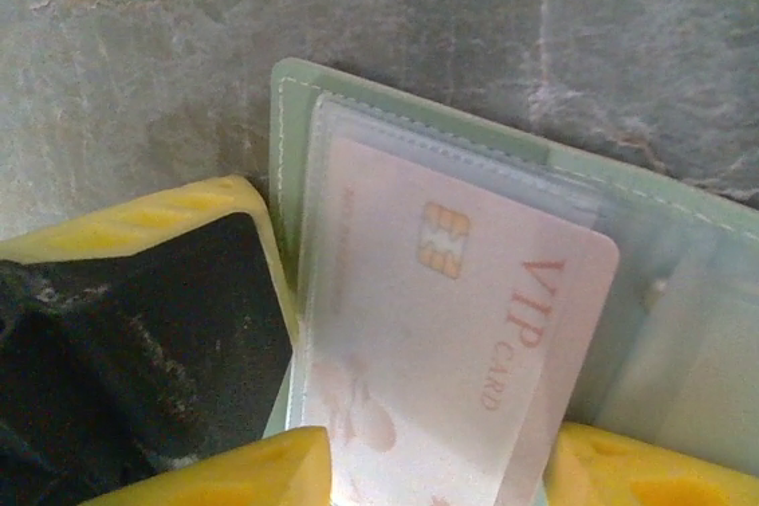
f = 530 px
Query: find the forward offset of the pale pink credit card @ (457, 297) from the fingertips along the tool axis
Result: Something like 1.1 centimeters.
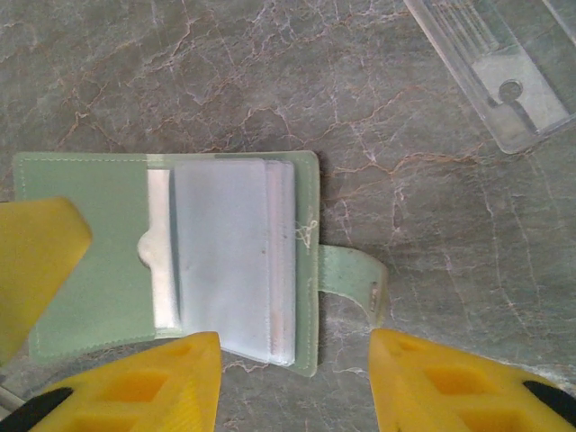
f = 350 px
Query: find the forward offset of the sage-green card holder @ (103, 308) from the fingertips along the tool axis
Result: Something like 7.3 centimeters.
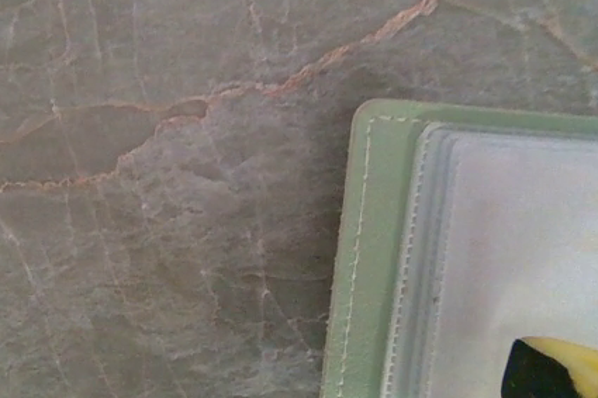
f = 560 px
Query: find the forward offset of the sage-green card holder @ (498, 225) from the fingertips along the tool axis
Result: Something like 2.1 centimeters.
